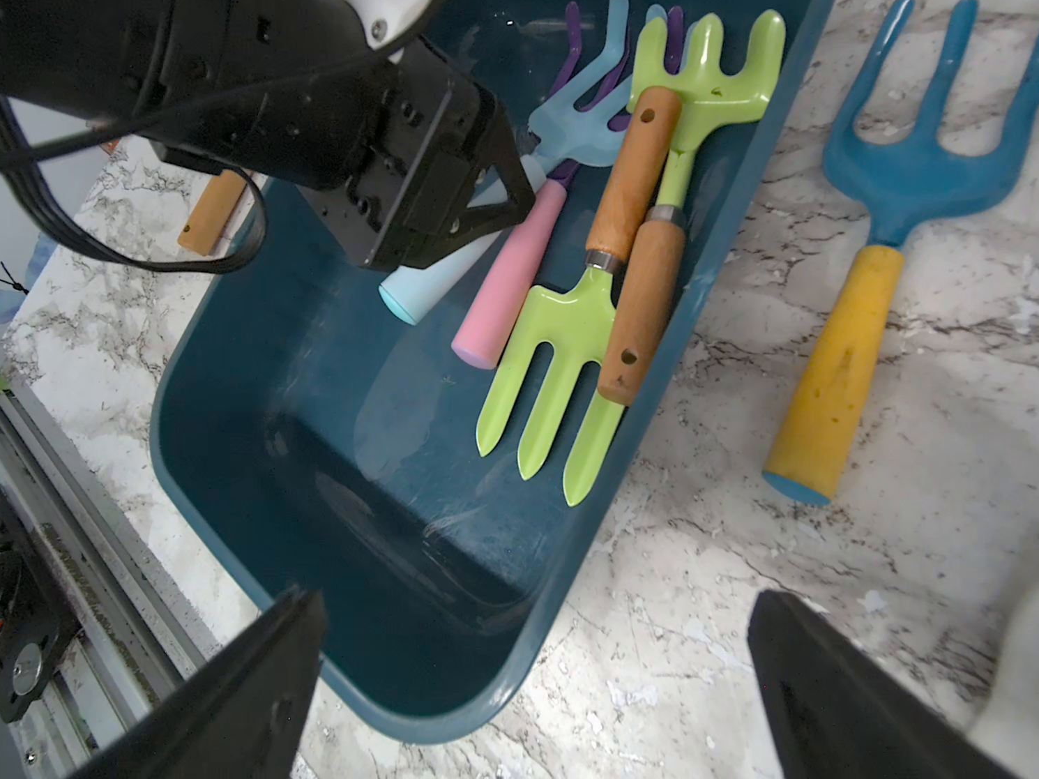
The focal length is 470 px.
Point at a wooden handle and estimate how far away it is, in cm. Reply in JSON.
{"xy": [643, 153], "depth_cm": 21.7}
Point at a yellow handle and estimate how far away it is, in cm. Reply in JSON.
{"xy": [810, 452], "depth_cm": 17.6}
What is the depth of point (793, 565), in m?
0.19
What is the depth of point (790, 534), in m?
0.19
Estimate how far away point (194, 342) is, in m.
0.26
